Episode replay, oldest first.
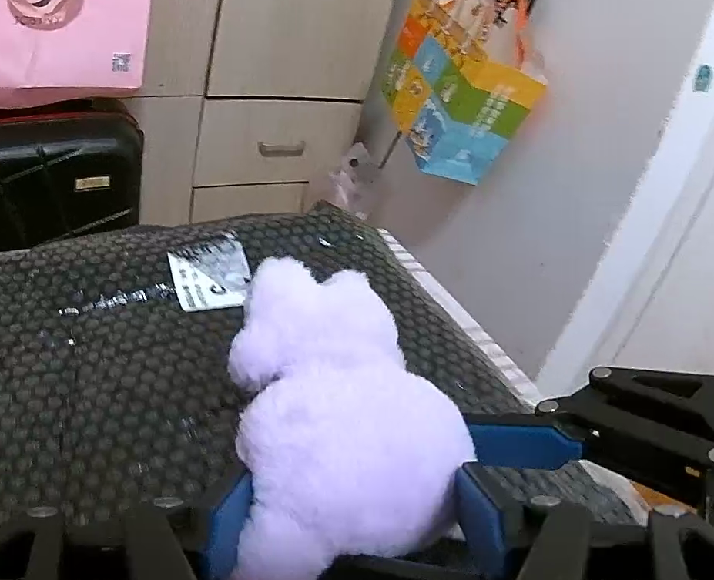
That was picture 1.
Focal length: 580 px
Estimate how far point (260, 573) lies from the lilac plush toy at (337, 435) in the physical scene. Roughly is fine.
Roughly 0.04 m.
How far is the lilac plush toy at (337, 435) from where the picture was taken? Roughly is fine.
Estimated at 0.14 m.
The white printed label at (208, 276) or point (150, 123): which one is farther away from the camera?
point (150, 123)
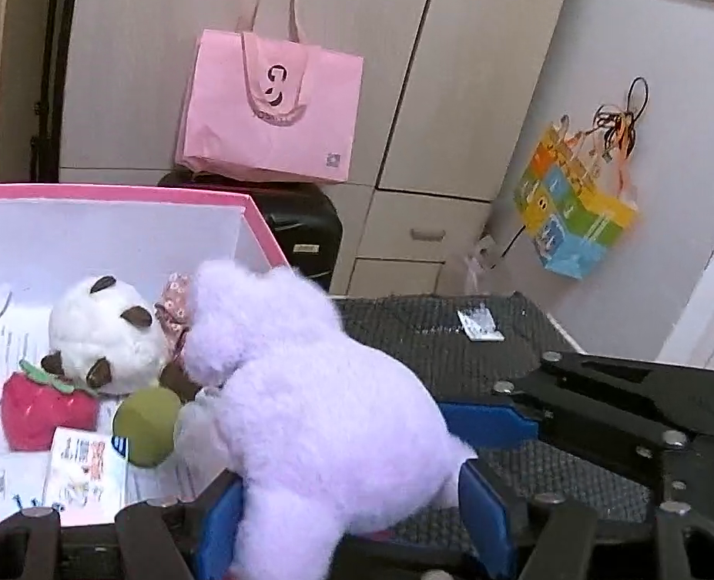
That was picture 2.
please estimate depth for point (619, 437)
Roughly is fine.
Approximately 0.16 m.
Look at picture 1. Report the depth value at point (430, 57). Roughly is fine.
Depth: 0.79 m.
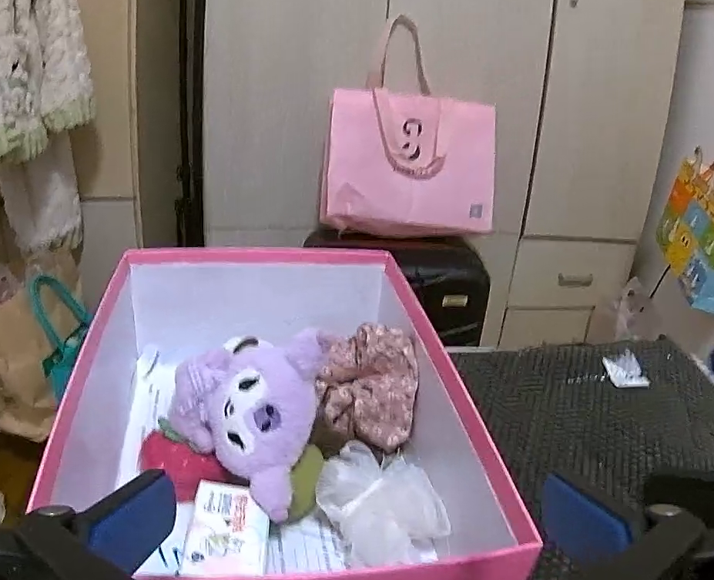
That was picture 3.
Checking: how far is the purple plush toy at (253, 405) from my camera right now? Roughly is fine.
The purple plush toy at (253, 405) sits about 0.30 m away.
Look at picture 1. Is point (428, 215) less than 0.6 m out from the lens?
no
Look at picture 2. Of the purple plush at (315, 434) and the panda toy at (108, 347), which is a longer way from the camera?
the panda toy
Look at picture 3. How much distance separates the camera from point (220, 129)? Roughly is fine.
The depth is 1.07 m.
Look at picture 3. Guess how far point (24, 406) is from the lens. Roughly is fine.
The depth is 0.98 m.
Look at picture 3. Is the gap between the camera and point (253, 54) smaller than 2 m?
yes
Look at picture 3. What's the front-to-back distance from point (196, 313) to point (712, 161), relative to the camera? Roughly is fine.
Point (712, 161) is 0.54 m farther back.
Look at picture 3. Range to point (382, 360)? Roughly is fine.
I'd say 0.37 m.
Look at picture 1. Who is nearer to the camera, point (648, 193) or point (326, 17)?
Point (648, 193) sits closer.
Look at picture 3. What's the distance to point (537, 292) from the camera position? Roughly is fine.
About 1.35 m from the camera.
